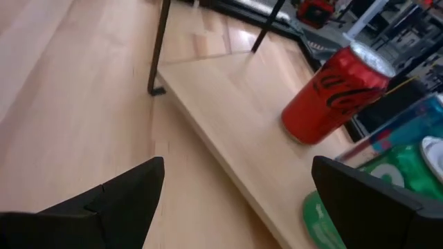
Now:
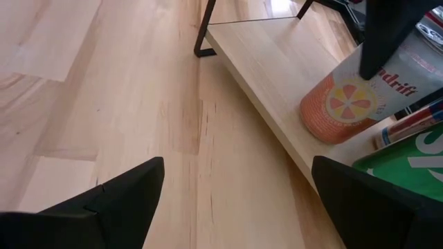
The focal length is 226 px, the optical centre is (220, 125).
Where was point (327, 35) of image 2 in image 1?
[285, 65]
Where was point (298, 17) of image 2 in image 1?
[252, 51]
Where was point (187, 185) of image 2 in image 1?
hidden
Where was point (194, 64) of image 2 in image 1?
[147, 103]
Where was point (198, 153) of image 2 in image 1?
hidden
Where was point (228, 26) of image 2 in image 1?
[180, 65]
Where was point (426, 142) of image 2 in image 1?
hidden
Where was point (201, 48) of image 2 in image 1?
[154, 87]
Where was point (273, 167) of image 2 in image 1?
[229, 205]
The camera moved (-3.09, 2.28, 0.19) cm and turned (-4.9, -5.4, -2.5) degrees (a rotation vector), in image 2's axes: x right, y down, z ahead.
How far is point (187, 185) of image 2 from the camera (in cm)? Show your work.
In image 1: hidden, so can't triangulate
Estimated depth ≈ 21.3 cm
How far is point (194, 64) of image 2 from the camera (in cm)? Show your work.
In image 1: (147, 103)
Lens distortion: small
With the camera's turn undone = (147, 103) rotated by (4.9, 5.4, 2.5) degrees = (171, 81)
Parallax in x = 171 − 194 = -23 px
Pixels from centre = 171 − 220 = -49 px
Depth = (focal length × move right − pixels from centre × move ahead) / parallax = (226 × (-3.09) − (-49) × 0.19) / (-23) = (-698.34 − (-9.31)) / (-23) = -689.03 / (-23) = 30.0 cm
